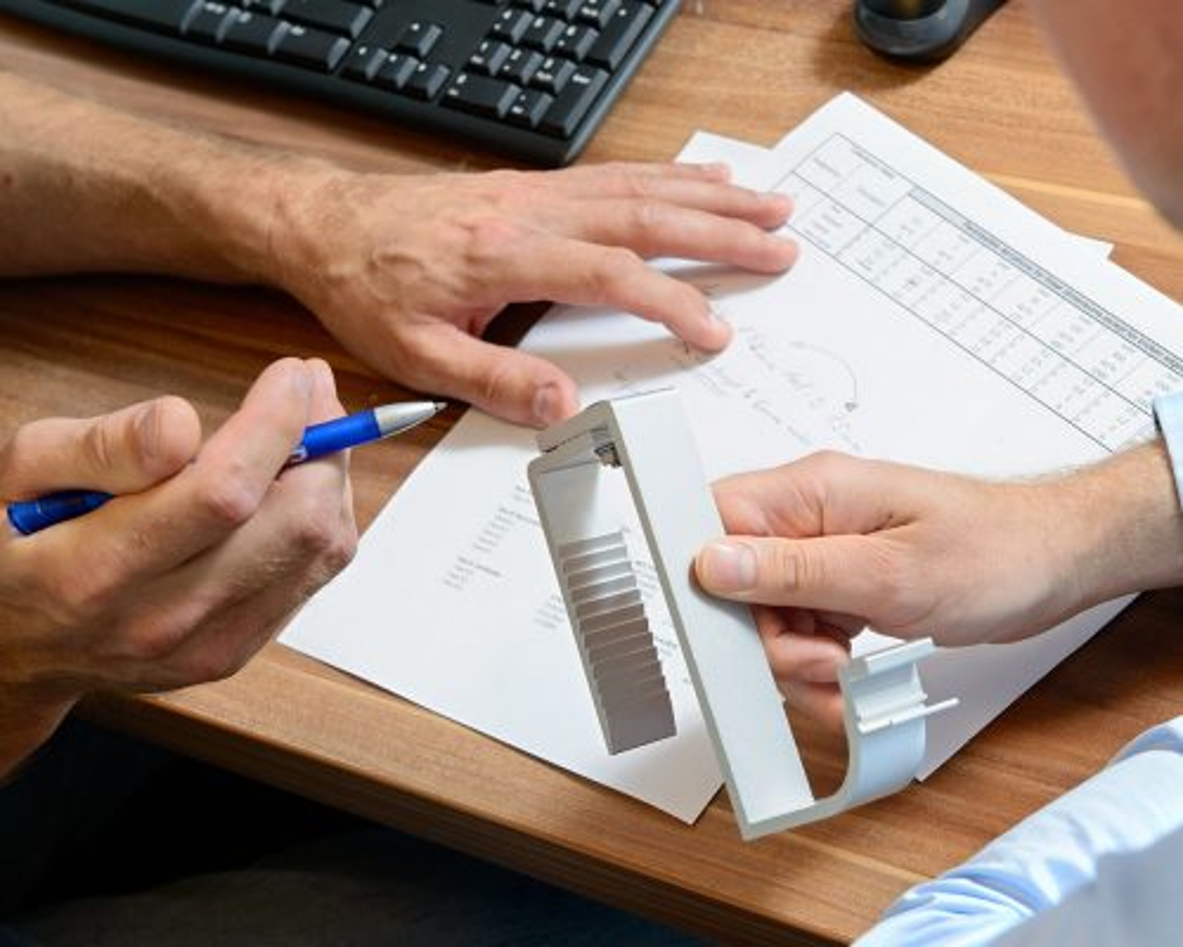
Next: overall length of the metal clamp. 15.0 cm
